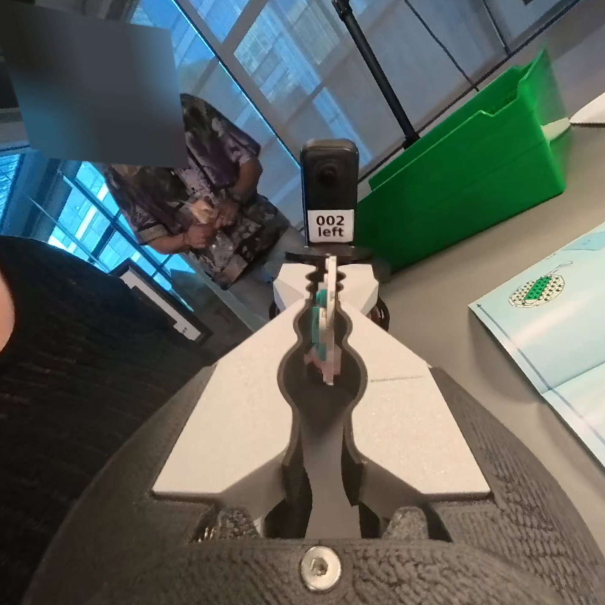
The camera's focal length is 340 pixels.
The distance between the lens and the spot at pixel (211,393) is 8.7 cm.
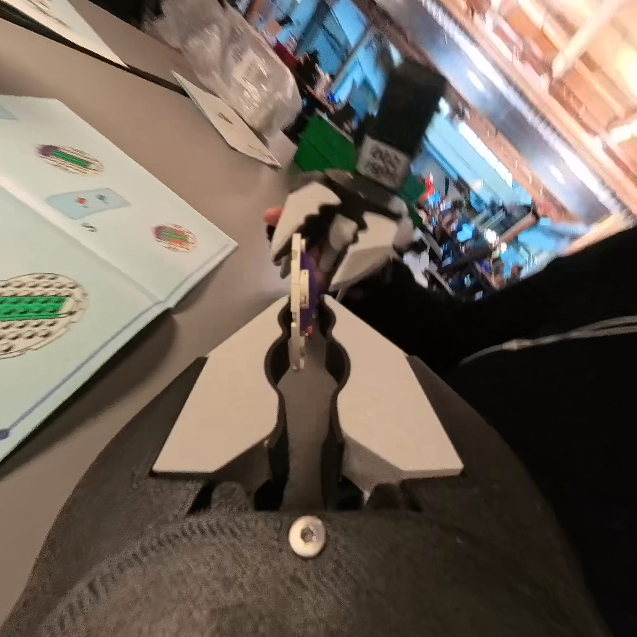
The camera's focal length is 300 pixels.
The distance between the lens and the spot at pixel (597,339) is 21.6 cm.
